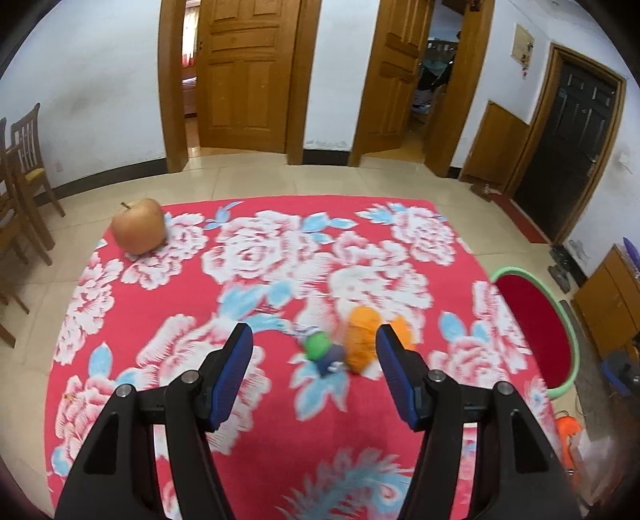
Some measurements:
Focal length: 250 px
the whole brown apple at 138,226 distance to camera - 0.214 m
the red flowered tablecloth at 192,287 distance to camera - 0.227 m
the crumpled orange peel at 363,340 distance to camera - 0.183 m
